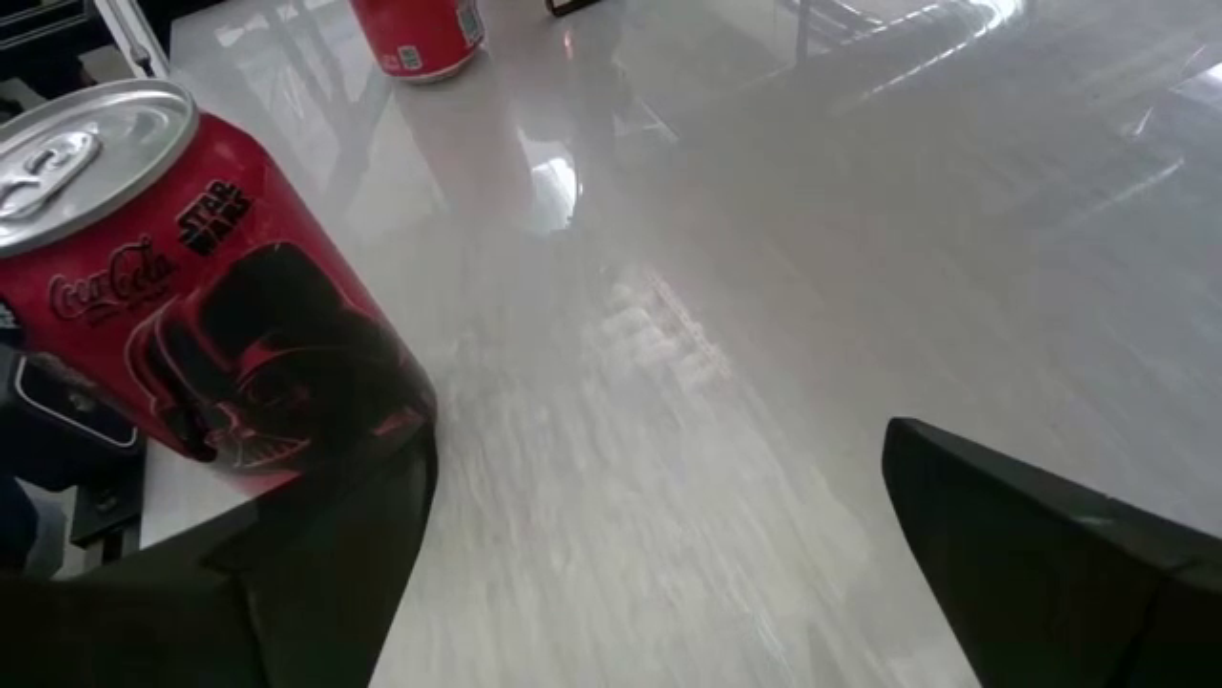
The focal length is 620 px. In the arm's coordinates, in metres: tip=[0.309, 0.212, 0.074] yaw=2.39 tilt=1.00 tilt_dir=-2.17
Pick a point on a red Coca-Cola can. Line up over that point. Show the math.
Red Coca-Cola can: at (422, 31)
Where the gripper would land: (716, 573)
Gap right in the image ≈ -0.128 m
Gap up in the image ≈ 0.289 m
Image right, in the arm's axes = (cos(yaw), sin(yaw)) = (cos(2.39), sin(2.39)) = (-0.731, 0.683)
Image up, in the arm's axes = (-sin(yaw), cos(yaw)) = (-0.683, -0.731)
Move = gap right × image right + gap up × image up = -0.128 × (-0.731, 0.683) + 0.289 × (-0.683, -0.731) = (-0.104, -0.299) m
New position = tip + move = (0.309, 0.212) + (-0.104, -0.299) = (0.205, -0.087) m
Length of the move = √((-0.104)² + (-0.299)²) = 0.317 m
Already lined up (within 0.02 m)? 0.317 ≥ 0.02, so no
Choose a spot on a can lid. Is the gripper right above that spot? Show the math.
Can lid: at (96, 144)
Where the gripper would land: (716, 573)
Gap right in the image ≈ -0.104 m
Gap up in the image ≈ 0.054 m
Image right, in the arm's axes = (cos(yaw), sin(yaw)) = (cos(2.39), sin(2.39)) = (-0.731, 0.683)
Image up, in the arm's axes = (-sin(yaw), cos(yaw)) = (-0.683, -0.731)
Move = gap right × image right + gap up × image up = -0.104 × (-0.731, 0.683) + 0.054 × (-0.683, -0.731) = (0.039, -0.111) m
New position = tip + move = (0.309, 0.212) + (0.039, -0.111) = (0.348, 0.101) m
Length of the move = √(0.039² + (-0.111)²) = 0.118 m
Lined up (within 0.02 m)? 0.118 ≥ 0.02, so no
